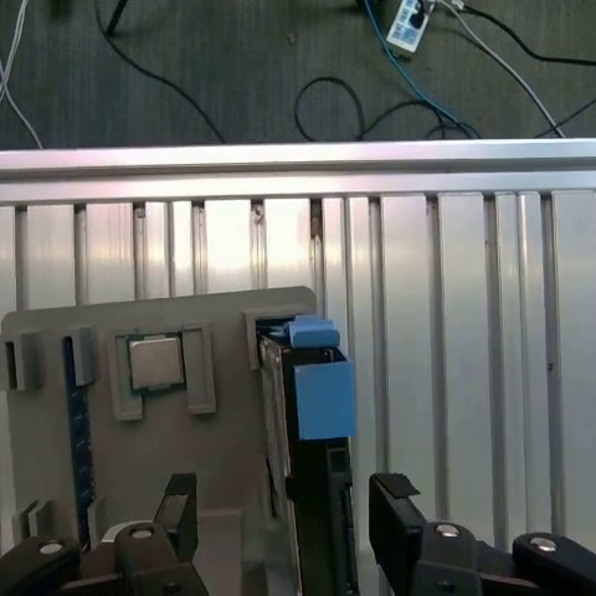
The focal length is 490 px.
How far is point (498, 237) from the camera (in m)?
0.337
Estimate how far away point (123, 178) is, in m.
0.334
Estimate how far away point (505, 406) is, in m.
0.335
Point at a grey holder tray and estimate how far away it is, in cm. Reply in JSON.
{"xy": [220, 460], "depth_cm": 32.1}
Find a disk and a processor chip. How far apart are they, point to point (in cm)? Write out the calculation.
Disk: at (312, 404), depth ≈ 17.2 cm
Processor chip: at (157, 364), depth ≈ 31.3 cm
Gap across the image ≈ 8.1 cm
Depth gap = 31.3 - 17.2 = 14.1 cm
Straight-line distance = sqrt(gap across the image^2 + depth gap^2) = sqrt(8.1^2 + 14.1^2) = 16.3 cm
